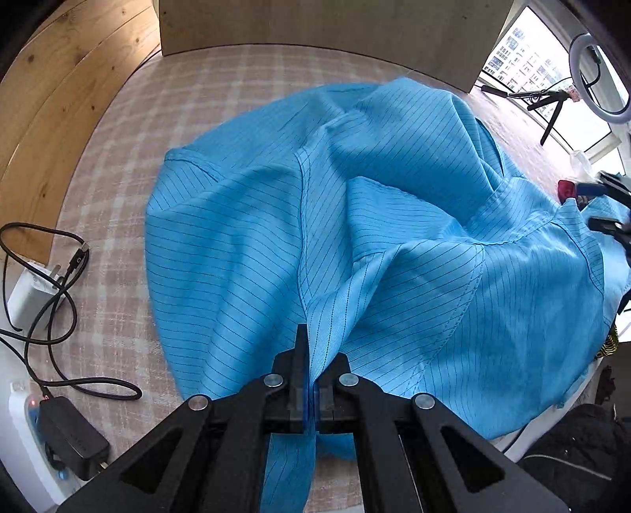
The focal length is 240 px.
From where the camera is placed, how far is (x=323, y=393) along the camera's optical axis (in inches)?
3.00

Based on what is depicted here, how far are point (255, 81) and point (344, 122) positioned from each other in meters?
0.20

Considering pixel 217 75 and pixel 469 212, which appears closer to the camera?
pixel 469 212

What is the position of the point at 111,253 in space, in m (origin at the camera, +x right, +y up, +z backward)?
(-0.191, 0.012, -0.170)

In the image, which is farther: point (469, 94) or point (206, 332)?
point (469, 94)

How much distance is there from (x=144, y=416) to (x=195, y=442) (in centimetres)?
16.8

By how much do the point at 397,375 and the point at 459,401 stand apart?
2.51 inches

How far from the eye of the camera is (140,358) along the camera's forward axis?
0.15 metres

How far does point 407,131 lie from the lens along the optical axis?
0.546 feet

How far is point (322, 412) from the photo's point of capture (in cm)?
6.8

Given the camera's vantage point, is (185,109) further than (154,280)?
Yes

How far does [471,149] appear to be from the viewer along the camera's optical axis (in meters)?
0.16

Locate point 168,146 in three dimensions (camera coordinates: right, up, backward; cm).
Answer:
(-16.9, 13.8, -21.9)

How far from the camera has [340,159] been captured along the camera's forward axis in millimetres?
177

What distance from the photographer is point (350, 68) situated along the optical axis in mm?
301

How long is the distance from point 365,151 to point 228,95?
221 mm

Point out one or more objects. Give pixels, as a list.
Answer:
- blue striped garment [355,220]
- wooden panel [59,98]
- charger cables [51,276]

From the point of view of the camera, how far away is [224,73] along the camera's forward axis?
0.26 meters
